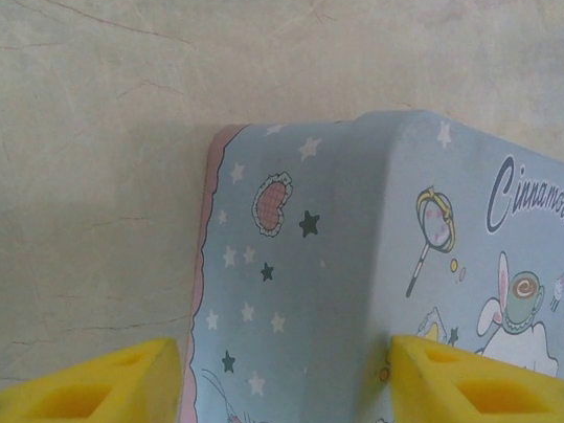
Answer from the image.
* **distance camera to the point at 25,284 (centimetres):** 10.9
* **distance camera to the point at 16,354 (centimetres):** 11.0
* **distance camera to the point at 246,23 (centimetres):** 14.2
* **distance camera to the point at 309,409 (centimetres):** 9.6
